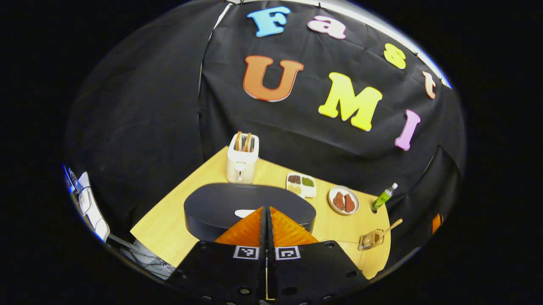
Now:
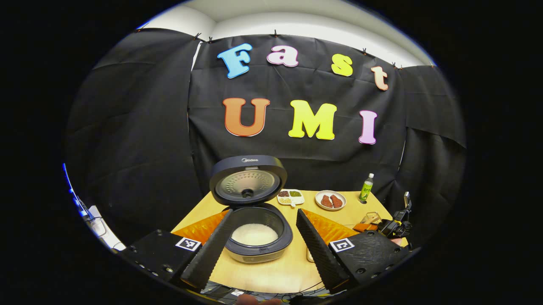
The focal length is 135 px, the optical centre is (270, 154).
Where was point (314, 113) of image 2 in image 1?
[356, 94]
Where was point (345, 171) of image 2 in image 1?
[367, 169]
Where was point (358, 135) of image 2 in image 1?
[396, 135]
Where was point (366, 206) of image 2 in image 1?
[375, 218]
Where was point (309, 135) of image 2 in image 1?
[343, 118]
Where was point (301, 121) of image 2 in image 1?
[338, 99]
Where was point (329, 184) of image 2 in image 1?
[346, 178]
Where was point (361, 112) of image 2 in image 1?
[407, 111]
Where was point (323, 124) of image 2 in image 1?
[363, 110]
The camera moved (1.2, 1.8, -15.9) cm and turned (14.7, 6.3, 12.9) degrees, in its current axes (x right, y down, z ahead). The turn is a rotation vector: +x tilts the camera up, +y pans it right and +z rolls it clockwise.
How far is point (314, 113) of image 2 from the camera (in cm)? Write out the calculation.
Same point in image 1: (356, 94)
Lens distortion: too large to triangulate
Estimated depth ~ 82.2 cm
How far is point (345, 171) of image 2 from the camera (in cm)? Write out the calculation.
Same point in image 1: (367, 169)
Lens distortion: too large to triangulate
Estimated depth ~ 88.3 cm
